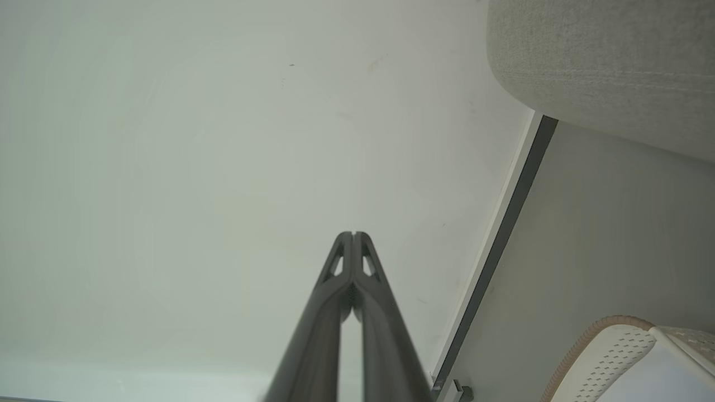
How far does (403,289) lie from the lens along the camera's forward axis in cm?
82.5

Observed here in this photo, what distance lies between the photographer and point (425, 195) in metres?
0.677

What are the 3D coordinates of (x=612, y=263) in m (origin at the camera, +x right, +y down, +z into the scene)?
(0.459, 0.075, 0.470)

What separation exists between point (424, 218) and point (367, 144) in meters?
0.244

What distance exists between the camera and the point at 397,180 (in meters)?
0.653

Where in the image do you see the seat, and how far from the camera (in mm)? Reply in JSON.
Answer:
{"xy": [604, 61], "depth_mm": 177}

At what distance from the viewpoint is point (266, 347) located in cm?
92.4

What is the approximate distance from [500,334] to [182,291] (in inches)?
36.05

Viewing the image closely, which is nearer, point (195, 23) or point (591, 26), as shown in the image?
point (591, 26)

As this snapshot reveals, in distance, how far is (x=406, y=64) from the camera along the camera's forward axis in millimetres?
534

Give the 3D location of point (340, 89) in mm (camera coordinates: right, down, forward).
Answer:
(-31, -267, 550)

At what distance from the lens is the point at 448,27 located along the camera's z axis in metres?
0.506

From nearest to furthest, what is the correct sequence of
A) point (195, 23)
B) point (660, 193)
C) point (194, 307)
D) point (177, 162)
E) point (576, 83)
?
point (576, 83) < point (660, 193) < point (195, 23) < point (177, 162) < point (194, 307)

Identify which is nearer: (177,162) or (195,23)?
(195,23)

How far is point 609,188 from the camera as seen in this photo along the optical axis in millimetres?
483

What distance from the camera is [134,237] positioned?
68.0 centimetres

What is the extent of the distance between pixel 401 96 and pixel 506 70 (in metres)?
0.289

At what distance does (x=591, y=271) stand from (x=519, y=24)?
0.487 m
